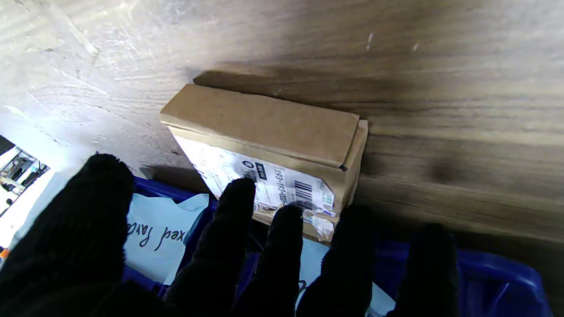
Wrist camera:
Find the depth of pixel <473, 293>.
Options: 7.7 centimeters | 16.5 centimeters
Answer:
16.5 centimeters
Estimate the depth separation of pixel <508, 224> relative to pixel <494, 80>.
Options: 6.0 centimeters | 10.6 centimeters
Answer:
6.0 centimeters
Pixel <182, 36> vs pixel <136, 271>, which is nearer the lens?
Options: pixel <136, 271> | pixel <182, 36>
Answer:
pixel <182, 36>
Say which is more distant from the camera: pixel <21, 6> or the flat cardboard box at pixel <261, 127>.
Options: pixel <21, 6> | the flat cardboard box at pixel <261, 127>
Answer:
pixel <21, 6>
